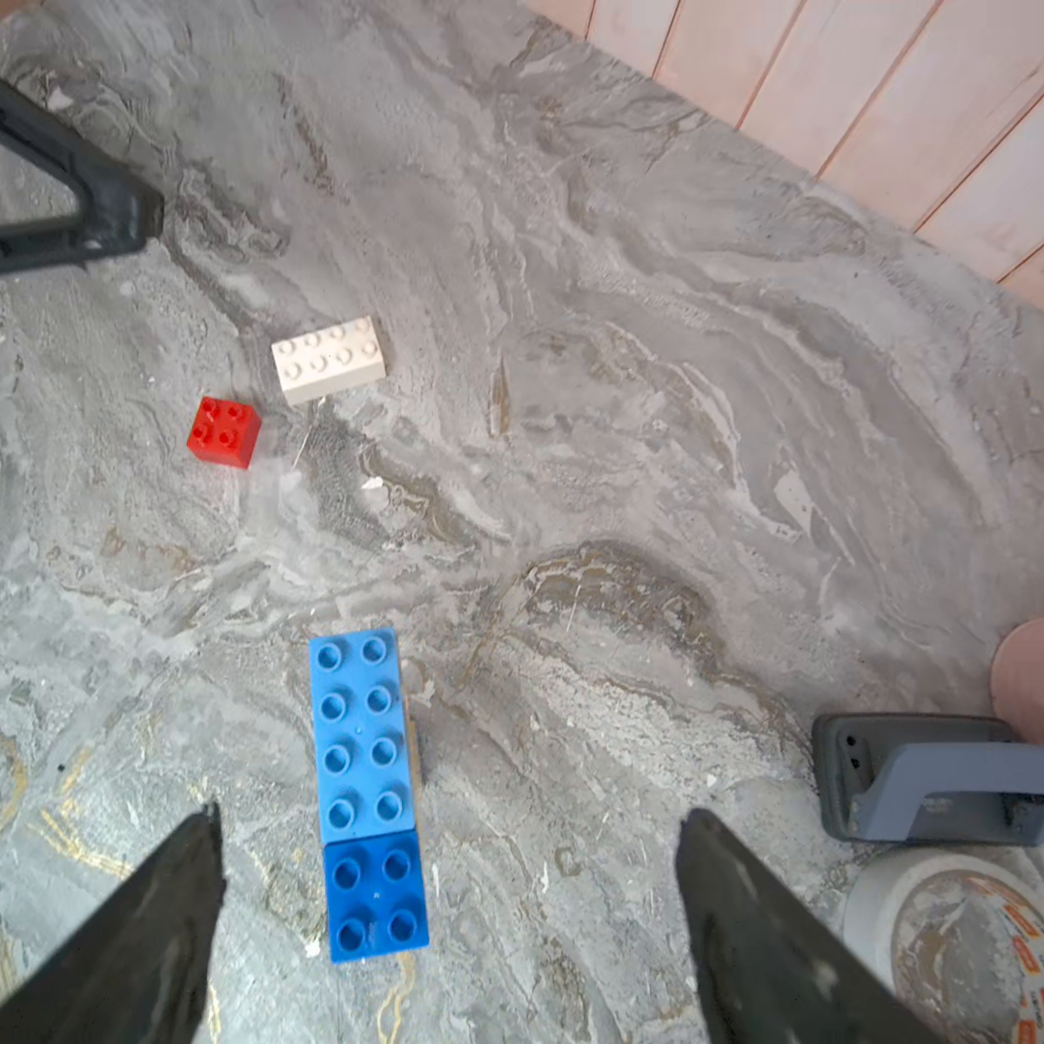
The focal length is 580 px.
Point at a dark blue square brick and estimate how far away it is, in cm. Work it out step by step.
Location: (372, 872)
Edge pixels: (327, 902), (423, 890)
Span in the image = √((423 - 327)² + (902 - 890)²) = 97 px
Real span ≈ 3.2 cm
Depth = focal length · real span / span in the image = 580 · 3.2 / 97 = 19.1 cm
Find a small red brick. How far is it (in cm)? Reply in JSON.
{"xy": [227, 422], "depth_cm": 34.9}
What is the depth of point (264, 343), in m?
0.39
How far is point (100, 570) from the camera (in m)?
0.34
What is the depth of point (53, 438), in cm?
36.6
